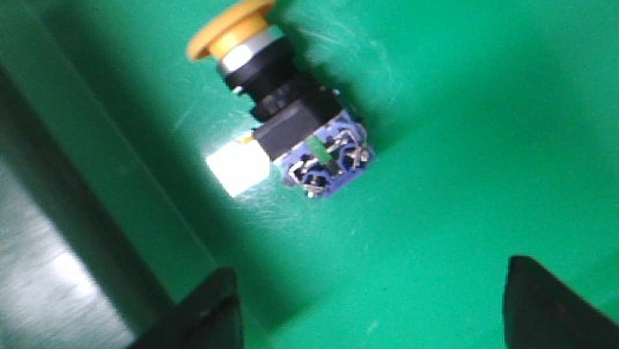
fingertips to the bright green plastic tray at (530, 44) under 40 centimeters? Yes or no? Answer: Yes.
